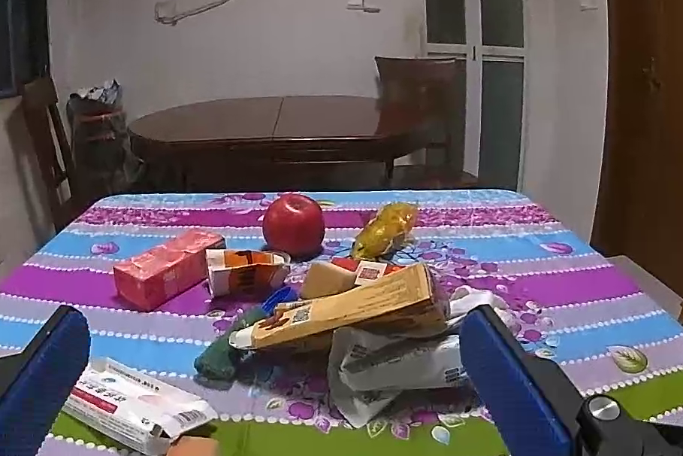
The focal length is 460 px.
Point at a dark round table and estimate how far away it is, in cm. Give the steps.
Position in the image: (275, 130)
Edge pixels: (132, 146), (429, 130)
Size in pixels = √((429 − 132)² + (146 − 130)²) = 297 px
Real size ≈ 93.2 cm
Depth = focal length × real size ÷ size in pixels = 460 × 93.2 ÷ 297 = 144.4 cm
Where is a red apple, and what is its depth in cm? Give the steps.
Position in the image: (294, 223)
Edge pixels: (293, 193), (293, 260)
Size in pixels = 260 − 193 = 67 px
Real size ≈ 8.4 cm
Depth = focal length × real size ÷ size in pixels = 460 × 8.4 ÷ 67 = 57.7 cm
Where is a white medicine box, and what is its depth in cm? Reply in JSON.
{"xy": [136, 405], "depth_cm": 29.2}
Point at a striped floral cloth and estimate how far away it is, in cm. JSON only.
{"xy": [425, 447], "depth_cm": 27.0}
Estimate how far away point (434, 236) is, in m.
0.61
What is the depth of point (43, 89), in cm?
180.8
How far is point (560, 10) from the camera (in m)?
2.06
